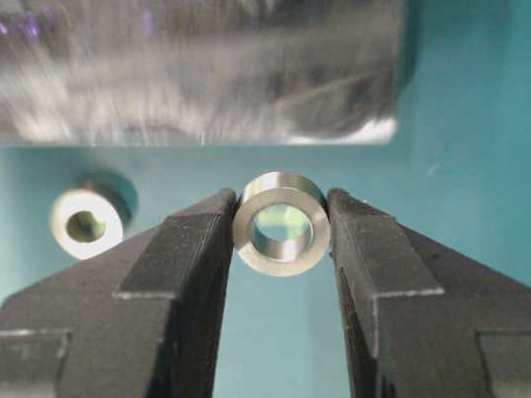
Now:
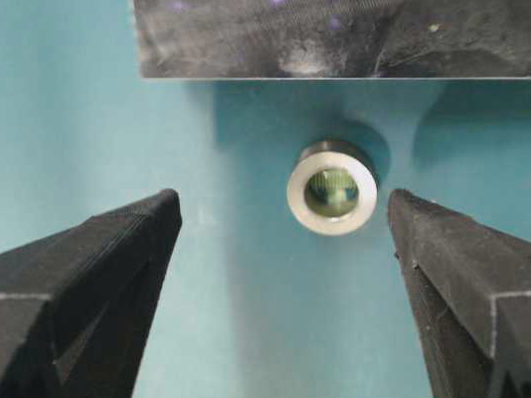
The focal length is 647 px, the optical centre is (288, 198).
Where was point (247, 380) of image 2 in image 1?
hidden
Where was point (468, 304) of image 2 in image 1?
on the gripper
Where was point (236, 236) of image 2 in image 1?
[24, 262]
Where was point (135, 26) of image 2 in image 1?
out of view
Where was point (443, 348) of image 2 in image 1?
on the gripper
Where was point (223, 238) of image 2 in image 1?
[13, 264]
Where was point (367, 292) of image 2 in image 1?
hidden
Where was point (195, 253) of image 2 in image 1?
out of view
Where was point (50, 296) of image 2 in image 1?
on the gripper
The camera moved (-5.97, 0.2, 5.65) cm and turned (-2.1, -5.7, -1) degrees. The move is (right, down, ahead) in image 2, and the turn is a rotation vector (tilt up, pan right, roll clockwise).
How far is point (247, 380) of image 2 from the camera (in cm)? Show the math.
In image 1: hidden, so can't triangulate
Estimated depth: about 21.9 cm
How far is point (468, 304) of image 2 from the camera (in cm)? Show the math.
In image 1: it moves with the camera, so can't triangulate
Estimated depth: about 10.3 cm
